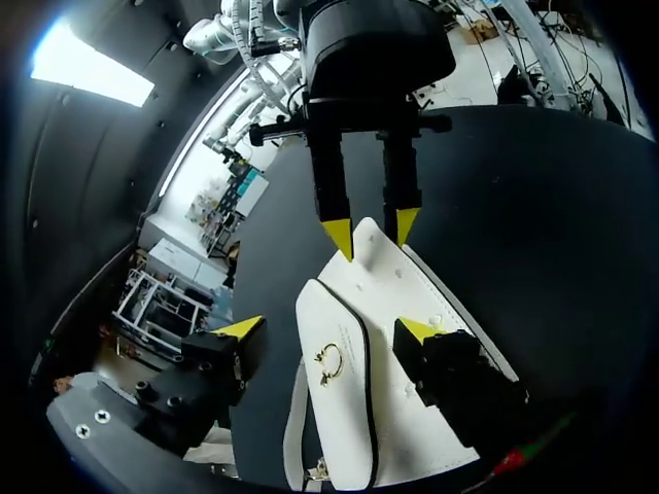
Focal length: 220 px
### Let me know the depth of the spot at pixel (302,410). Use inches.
8.1 in

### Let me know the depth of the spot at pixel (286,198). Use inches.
31.4 in

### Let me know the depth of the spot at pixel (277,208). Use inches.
32.9 in

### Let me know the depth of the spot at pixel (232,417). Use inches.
12.3 in

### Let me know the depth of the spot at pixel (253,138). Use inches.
5.1 in

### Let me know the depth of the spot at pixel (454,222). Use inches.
7.5 in

